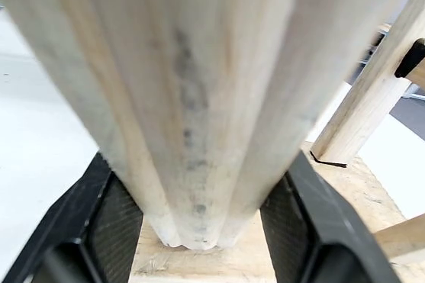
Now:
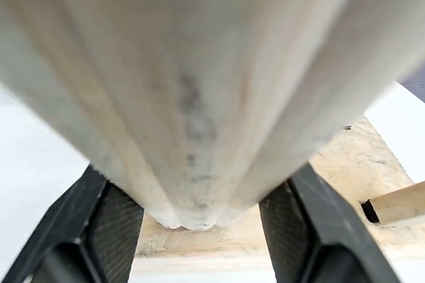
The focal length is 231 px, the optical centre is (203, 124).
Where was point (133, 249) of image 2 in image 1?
on the gripper
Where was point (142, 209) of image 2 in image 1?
on the gripper
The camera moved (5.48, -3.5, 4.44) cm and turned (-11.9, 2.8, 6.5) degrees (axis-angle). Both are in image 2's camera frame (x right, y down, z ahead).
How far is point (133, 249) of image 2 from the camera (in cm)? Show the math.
In image 1: it moves with the camera, so can't triangulate
Depth by eye ≈ 7.5 cm
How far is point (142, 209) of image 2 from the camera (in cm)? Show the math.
In image 1: it moves with the camera, so can't triangulate
Depth by eye ≈ 8.2 cm
